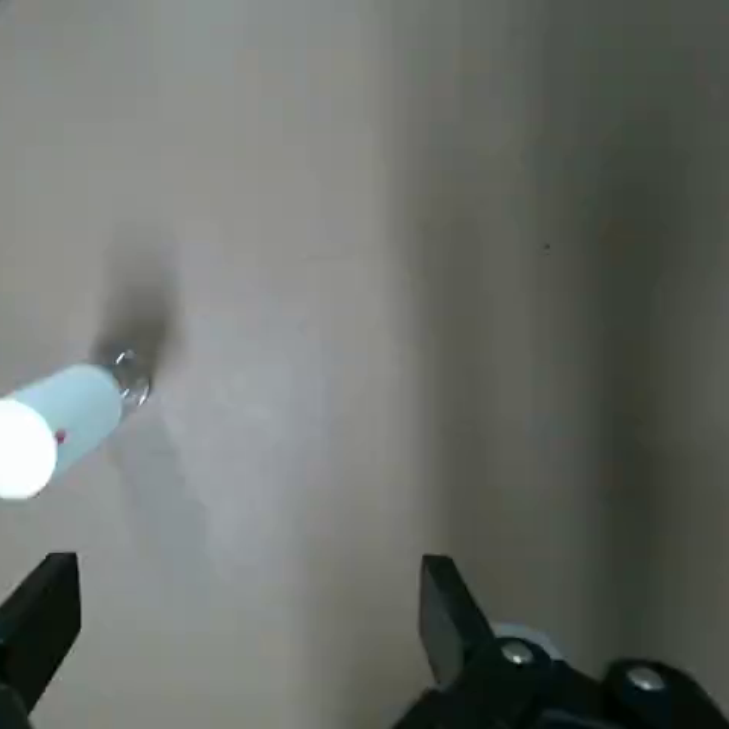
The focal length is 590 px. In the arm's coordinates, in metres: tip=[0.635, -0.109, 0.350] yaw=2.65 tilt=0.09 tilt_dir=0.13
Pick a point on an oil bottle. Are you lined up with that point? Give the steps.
Oil bottle: pixel (35, 433)
Spot straight below the gripper: (314, 357)
Gap right in the image ≈ -0.159 m
Gap up in the image ≈ -0.021 m
Image right, in the arm's axes = (cos(yaw), sin(yaw)) = (cos(2.65), sin(2.65)) = (-0.882, 0.472)
Image up, in the arm's axes = (-sin(yaw), cos(yaw)) = (-0.472, -0.882)
Move = gap right * image right + gap up * image up = -0.159 * (-0.882, 0.472) + (-0.021) * (-0.472, -0.882) = (0.150, -0.057) m
Goal = tip + move = (0.635, -0.109) + (0.150, -0.057) = (0.785, -0.166) m
Length of the move = sqrt(0.150^2 + (-0.057)^2) = 0.160 m
Lined up (within 0.02 m)? 0.160 >= 0.02, so no
